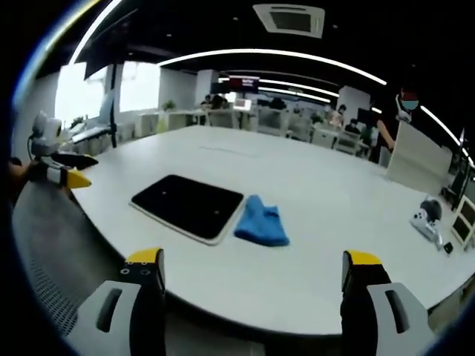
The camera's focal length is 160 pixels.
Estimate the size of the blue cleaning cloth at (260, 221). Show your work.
True size ~ 8.3 cm
Opposite edges: (242, 214), (284, 230)
Size in pixels = sqrt((284 - 242)**2 + (230 - 214)**2) = 45 px
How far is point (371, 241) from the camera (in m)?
0.248
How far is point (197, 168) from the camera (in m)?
0.483
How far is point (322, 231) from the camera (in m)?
0.282
